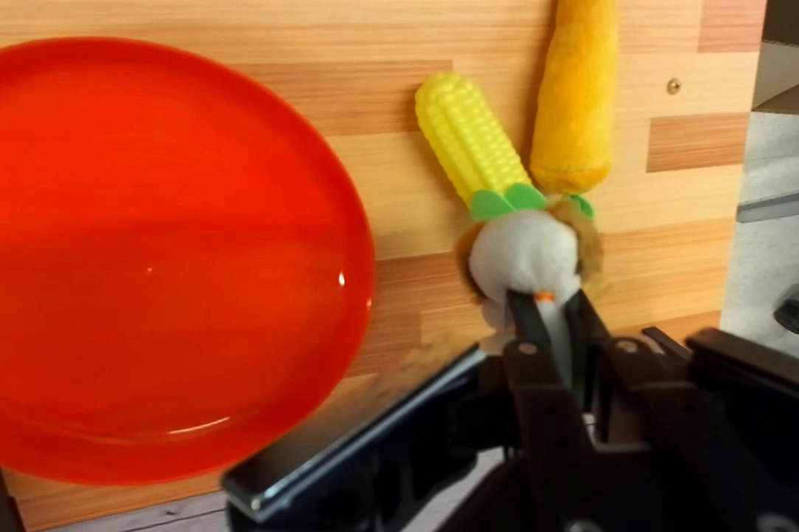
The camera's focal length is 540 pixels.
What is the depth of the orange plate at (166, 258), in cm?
23.1
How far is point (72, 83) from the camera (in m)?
0.204
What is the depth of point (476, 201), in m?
0.236
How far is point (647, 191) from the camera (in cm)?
29.5
